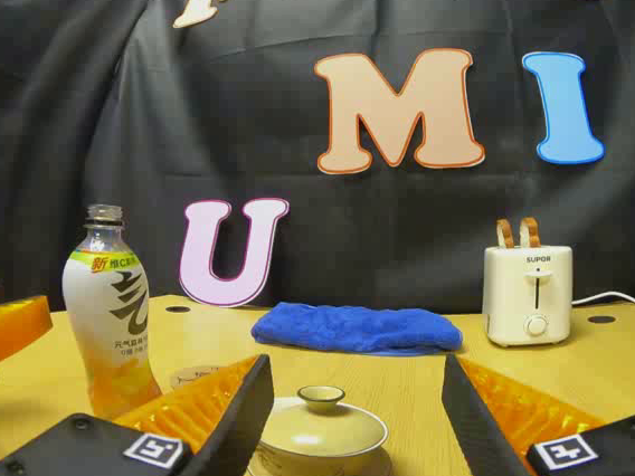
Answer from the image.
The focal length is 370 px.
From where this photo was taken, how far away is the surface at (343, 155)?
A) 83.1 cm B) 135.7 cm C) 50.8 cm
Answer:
A
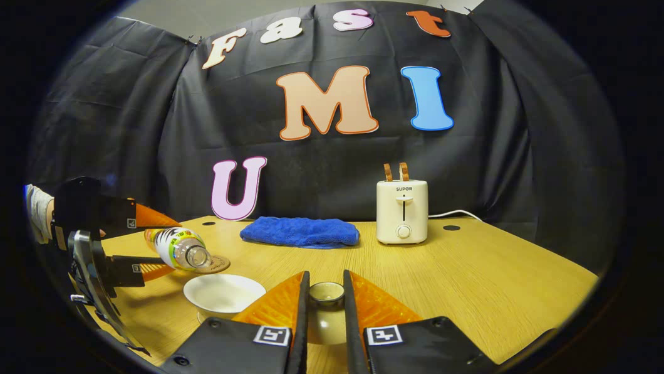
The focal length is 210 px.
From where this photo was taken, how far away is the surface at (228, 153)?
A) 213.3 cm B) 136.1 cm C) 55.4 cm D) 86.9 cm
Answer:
D
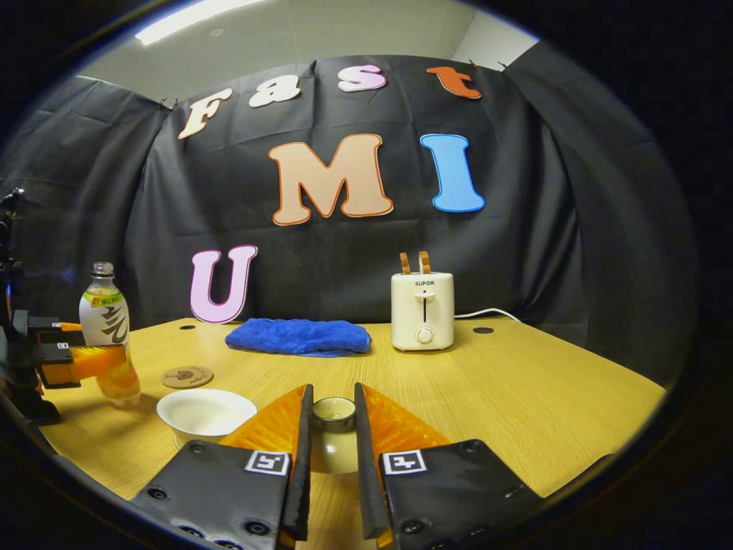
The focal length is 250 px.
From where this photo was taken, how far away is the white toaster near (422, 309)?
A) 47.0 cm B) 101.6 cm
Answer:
A
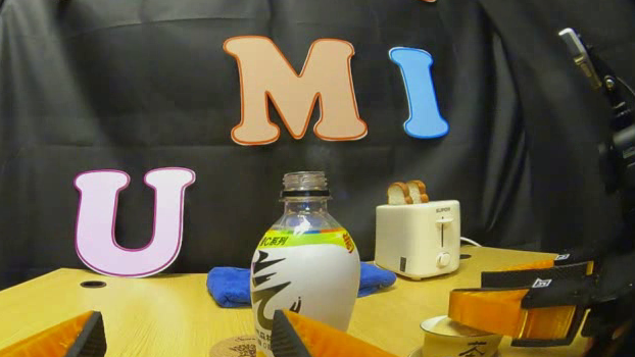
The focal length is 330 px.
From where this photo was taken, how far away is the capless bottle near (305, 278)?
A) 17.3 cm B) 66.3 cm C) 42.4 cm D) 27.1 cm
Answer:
A
